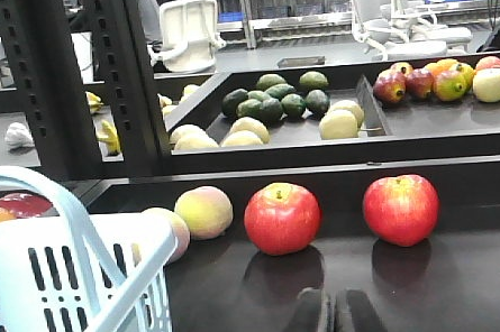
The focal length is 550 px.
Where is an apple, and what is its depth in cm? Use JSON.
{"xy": [282, 214], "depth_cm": 69.6}
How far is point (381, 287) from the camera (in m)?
0.65
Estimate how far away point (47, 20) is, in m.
0.83
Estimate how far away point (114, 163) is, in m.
0.95
